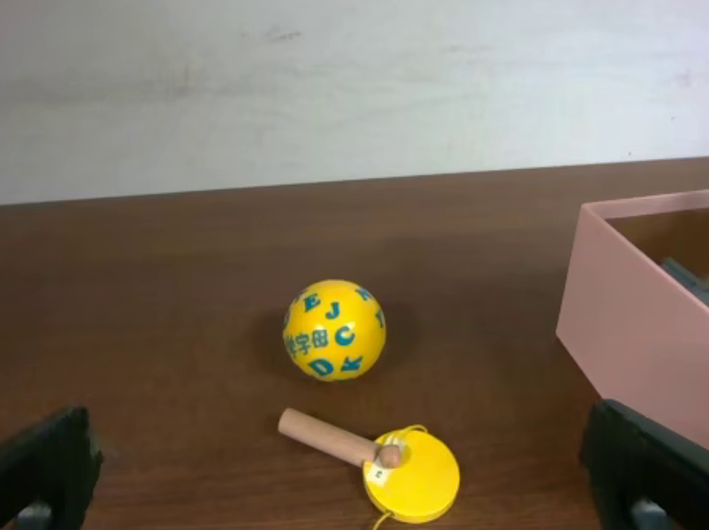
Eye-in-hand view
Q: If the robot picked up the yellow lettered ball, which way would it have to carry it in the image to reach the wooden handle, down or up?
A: down
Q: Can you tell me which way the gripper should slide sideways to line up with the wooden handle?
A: left
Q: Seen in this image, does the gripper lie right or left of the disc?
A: left
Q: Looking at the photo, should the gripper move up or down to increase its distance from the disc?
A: up
